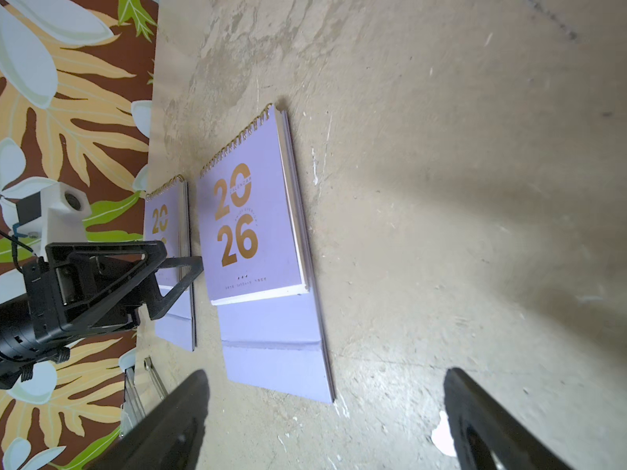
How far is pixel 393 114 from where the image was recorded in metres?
0.153

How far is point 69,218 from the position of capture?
27.6 centimetres

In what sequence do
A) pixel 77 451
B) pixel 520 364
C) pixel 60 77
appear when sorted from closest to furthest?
1. pixel 520 364
2. pixel 60 77
3. pixel 77 451

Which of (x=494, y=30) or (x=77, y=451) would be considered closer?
(x=494, y=30)

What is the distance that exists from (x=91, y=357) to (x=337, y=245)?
0.652 meters

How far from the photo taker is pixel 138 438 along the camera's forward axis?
0.066 metres

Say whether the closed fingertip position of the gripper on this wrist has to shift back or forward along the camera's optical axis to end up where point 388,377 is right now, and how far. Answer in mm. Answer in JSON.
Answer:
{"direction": "forward", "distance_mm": 62}

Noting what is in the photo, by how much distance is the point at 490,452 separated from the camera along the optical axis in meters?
0.069

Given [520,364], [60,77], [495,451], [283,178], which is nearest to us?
[495,451]

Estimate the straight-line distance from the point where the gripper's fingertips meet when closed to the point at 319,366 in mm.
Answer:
104

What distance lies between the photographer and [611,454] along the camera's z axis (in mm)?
93

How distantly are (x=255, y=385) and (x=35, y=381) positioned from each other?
53.8 cm

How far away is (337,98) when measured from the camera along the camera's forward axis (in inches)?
7.19

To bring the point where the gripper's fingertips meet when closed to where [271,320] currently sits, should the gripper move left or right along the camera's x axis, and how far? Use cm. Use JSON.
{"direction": "left", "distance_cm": 4.1}

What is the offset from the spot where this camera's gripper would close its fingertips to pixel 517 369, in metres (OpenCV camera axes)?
(0.085, 0.005, 0.018)

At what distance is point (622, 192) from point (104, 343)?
0.771m

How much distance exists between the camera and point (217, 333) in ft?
1.030

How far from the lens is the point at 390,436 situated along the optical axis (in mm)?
156

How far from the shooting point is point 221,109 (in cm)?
30.0

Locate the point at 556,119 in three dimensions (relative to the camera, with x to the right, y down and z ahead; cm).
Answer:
(9.9, -4.4, 10.3)

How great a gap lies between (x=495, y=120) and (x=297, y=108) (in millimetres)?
143

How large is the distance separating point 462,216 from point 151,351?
1.811ft

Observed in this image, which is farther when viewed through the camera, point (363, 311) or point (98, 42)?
point (98, 42)

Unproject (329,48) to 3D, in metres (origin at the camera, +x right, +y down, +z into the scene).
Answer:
(0.012, -0.124, 0.187)

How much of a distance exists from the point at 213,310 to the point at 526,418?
0.299 m

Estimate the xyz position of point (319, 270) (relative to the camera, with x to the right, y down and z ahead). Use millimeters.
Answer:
(5, 24, 198)
